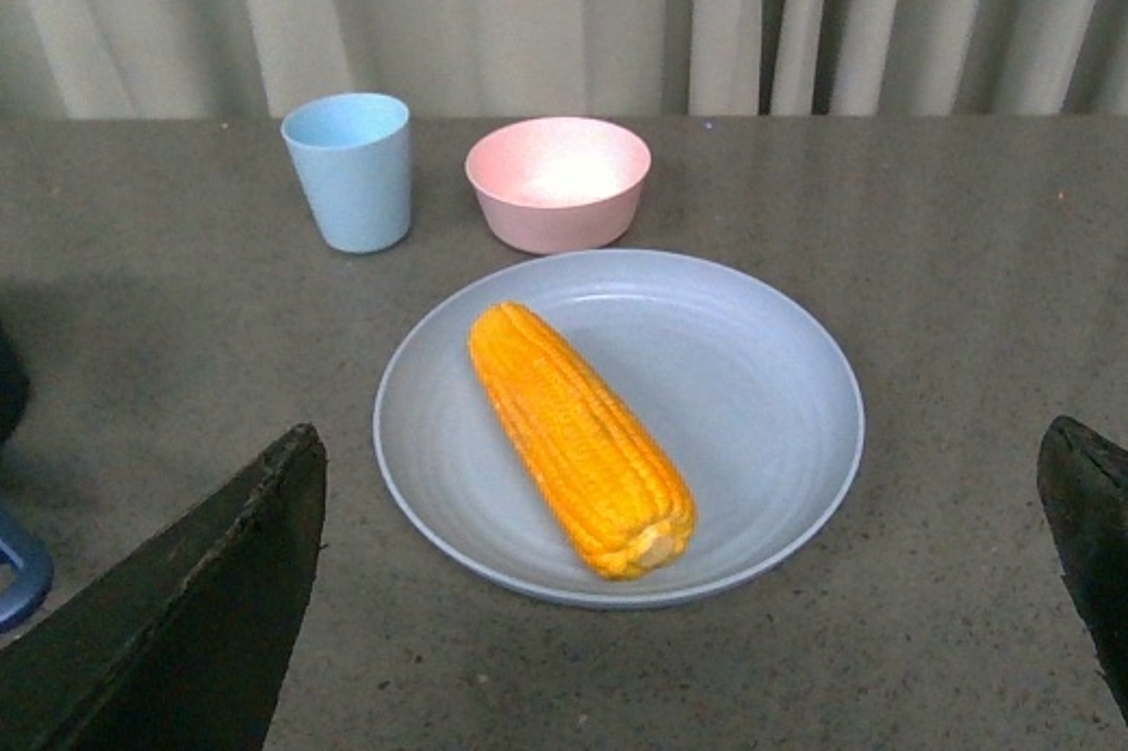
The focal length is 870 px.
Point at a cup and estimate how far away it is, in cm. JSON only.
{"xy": [350, 196], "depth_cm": 52.6}
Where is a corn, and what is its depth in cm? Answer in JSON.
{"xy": [610, 485], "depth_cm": 33.7}
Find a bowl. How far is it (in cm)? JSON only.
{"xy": [556, 181], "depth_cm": 61.3}
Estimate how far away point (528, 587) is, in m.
0.319
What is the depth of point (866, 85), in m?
0.704
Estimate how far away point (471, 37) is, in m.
0.709
